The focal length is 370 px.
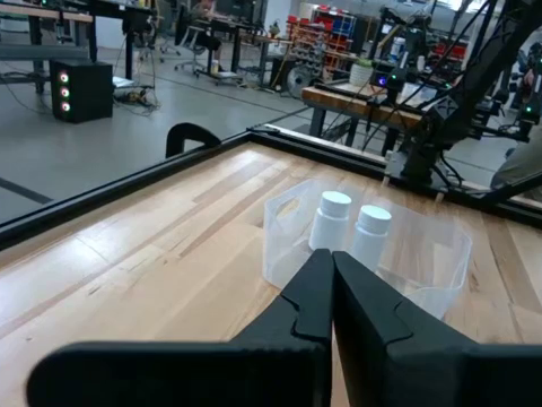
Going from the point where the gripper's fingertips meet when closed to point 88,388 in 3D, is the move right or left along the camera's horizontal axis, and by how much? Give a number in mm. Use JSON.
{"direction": "left", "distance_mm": 37}

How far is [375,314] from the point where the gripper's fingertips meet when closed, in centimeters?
4.2

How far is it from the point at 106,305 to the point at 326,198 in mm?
249

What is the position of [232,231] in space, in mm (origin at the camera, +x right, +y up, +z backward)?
(-49, -36, -477)

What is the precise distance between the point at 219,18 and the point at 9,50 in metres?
2.574

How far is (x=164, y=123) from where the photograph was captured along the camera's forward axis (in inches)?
149.40

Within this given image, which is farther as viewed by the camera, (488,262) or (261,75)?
(261,75)

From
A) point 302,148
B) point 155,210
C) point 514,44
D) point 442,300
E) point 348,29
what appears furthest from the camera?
point 348,29

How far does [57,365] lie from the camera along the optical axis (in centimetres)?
3.6

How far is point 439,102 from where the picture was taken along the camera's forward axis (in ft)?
2.126

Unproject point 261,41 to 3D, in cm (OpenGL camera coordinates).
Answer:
(-11.8, 213.0, -483.6)

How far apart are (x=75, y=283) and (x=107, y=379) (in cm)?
35.9

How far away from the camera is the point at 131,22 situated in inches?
167.47

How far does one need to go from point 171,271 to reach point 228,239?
0.092 meters

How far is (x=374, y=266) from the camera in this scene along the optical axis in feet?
1.414

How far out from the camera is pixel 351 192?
2.039ft

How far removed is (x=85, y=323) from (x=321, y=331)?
12.02 inches

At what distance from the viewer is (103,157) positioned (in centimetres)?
280.7

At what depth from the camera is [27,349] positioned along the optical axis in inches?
11.05

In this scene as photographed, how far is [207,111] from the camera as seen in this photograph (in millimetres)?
4399

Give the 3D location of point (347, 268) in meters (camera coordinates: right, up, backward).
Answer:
(0.019, -0.016, -0.090)

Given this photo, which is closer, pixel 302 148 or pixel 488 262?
pixel 488 262

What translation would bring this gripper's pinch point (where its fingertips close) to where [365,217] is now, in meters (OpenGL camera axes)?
(0.088, 0.004, -0.301)

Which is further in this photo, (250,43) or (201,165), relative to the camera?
(250,43)

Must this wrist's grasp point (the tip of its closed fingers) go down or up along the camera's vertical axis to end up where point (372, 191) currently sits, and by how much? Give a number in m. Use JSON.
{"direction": "up", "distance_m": 0.043}

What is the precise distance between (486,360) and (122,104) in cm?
459.6

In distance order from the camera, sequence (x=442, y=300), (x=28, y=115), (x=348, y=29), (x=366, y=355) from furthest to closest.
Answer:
(x=348, y=29)
(x=28, y=115)
(x=442, y=300)
(x=366, y=355)
